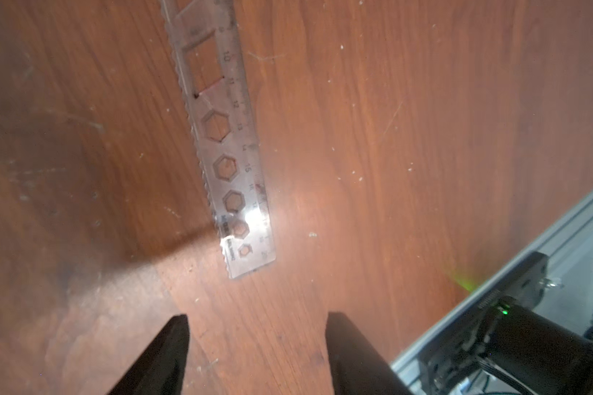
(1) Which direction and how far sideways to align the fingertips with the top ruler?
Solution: left: 20 mm
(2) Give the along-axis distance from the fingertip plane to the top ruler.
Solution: 57 mm
